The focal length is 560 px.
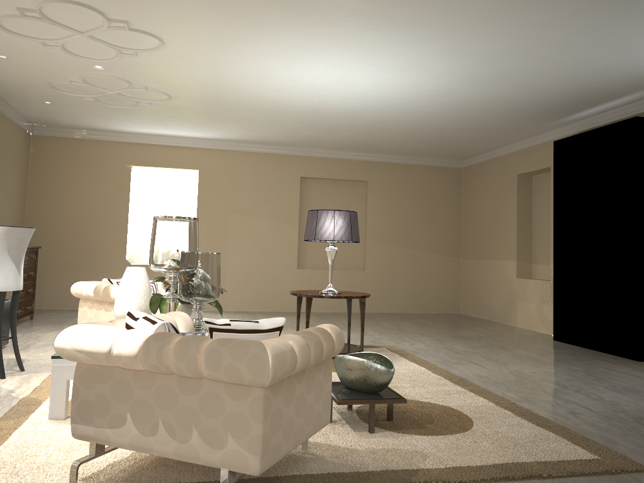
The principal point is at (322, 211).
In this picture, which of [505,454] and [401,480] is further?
[505,454]

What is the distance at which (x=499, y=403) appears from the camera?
3181 millimetres

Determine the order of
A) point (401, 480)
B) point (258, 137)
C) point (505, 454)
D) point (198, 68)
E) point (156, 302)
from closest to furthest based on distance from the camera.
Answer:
point (401, 480)
point (505, 454)
point (156, 302)
point (198, 68)
point (258, 137)

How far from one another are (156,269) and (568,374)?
3.11 m

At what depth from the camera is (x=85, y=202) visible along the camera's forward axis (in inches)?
291

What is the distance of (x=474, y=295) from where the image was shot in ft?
26.7

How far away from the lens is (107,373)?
1.89m

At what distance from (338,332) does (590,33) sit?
288 cm

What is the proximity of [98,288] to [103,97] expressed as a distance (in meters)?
2.49

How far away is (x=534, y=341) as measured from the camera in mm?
5756

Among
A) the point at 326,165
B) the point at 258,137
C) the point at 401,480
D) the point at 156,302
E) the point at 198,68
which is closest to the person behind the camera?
the point at 401,480

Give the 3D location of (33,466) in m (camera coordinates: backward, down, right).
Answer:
(-2.04, 0.93, -1.06)

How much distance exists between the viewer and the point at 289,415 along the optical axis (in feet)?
6.01

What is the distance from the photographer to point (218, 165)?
308 inches

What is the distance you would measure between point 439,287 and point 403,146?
2275 mm

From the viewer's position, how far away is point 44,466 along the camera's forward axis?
6.71 ft

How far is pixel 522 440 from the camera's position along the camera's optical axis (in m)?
2.53

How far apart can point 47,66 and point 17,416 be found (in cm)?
328

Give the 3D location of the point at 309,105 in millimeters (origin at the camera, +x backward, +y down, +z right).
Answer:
(-5821, -1105, -128)

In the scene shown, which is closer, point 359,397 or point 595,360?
point 359,397

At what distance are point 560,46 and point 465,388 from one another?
8.14ft

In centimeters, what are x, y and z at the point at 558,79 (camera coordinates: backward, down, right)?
(-470, -111, 200)

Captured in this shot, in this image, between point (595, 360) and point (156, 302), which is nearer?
point (156, 302)
